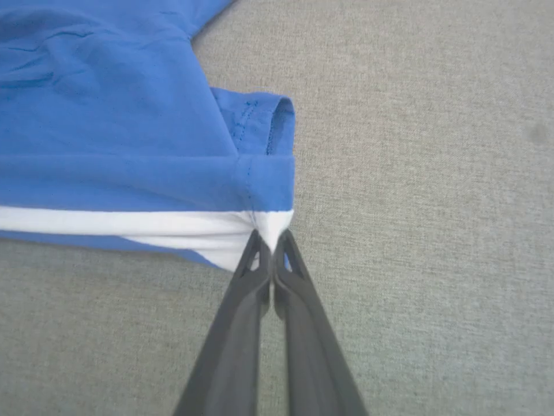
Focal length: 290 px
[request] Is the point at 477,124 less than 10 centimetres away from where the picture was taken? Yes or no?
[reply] No
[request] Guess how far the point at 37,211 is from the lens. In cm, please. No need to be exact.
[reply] Around 13 centimetres.
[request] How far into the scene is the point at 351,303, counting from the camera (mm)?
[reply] About 144 millimetres.
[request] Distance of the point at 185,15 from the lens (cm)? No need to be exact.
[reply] Looks like 19 centimetres.
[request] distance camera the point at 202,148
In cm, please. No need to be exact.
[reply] Looks like 14 centimetres.
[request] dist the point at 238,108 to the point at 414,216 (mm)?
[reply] Best guess: 113 millimetres.
